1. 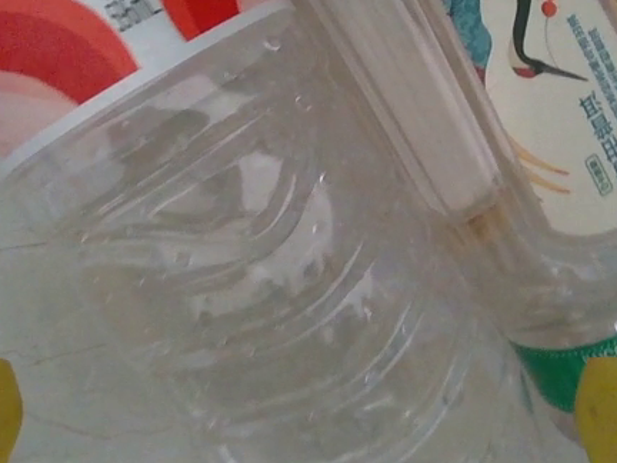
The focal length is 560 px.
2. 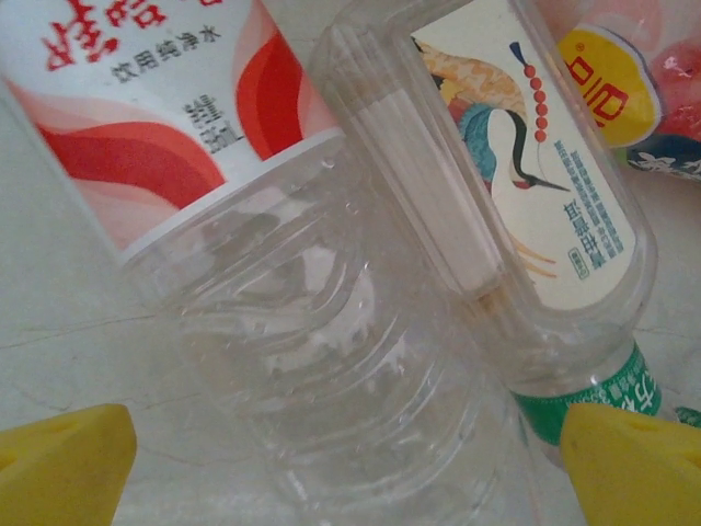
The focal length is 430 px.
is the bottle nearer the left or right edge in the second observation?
right

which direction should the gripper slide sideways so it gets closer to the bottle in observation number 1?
right

